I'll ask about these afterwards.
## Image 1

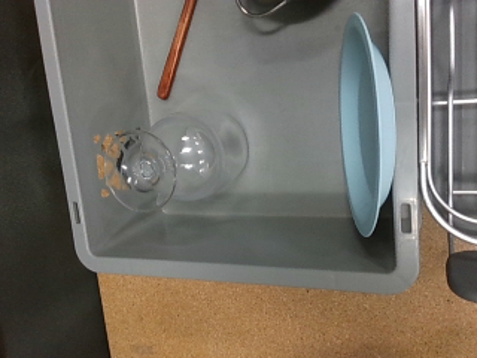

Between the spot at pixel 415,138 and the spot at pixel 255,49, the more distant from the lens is the spot at pixel 255,49.
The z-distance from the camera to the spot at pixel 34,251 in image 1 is 0.56 m.
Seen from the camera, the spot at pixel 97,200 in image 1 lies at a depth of 0.43 m.
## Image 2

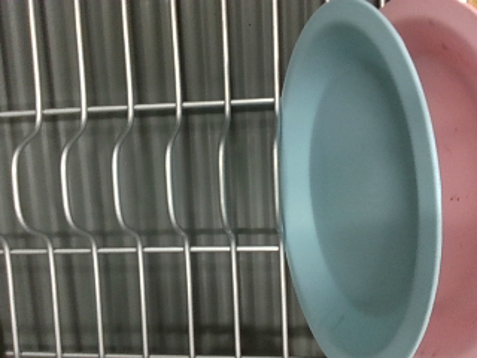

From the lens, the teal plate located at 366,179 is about 0.22 m away.
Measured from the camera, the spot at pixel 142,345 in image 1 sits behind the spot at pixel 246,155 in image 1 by 0.17 m.
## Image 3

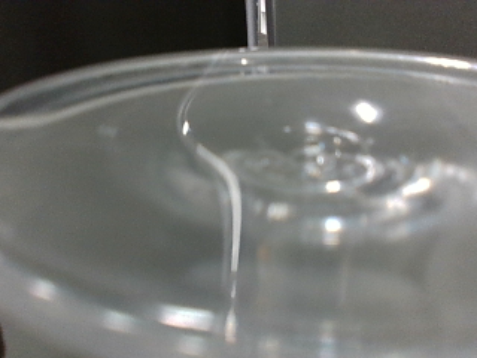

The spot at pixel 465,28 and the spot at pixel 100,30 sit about 0.46 m from each other.
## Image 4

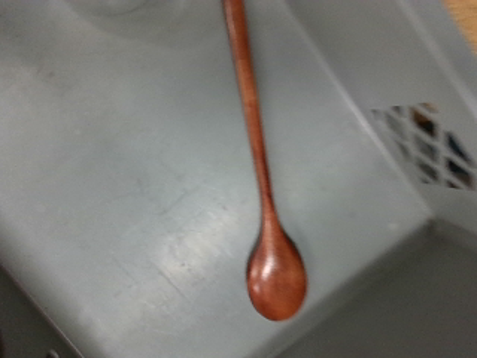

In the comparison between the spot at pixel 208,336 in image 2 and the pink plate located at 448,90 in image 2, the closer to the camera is the pink plate located at 448,90 in image 2.
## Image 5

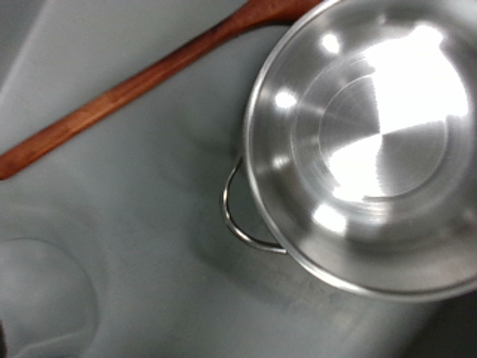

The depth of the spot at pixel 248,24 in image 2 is 0.28 m.
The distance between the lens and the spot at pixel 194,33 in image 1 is 0.46 m.
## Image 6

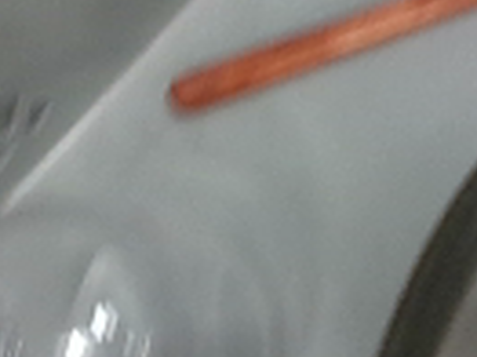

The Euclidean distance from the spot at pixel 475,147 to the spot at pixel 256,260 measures 0.07 m.
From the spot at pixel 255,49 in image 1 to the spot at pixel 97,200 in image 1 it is 0.21 m.
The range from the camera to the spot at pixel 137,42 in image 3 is 0.64 m.
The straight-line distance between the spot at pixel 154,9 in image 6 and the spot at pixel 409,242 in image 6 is 0.11 m.
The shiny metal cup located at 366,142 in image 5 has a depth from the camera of 0.22 m.
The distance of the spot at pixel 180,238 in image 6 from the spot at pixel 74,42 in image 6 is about 0.07 m.
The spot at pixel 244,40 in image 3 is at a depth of 0.70 m.
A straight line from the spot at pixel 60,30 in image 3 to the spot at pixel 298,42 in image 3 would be 0.32 m long.
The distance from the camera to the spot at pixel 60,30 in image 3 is 0.61 m.
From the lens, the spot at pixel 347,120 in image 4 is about 0.31 m away.
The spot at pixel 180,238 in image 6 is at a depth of 0.35 m.
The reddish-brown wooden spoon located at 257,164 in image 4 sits 0.30 m from the camera.
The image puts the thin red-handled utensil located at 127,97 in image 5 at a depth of 0.23 m.
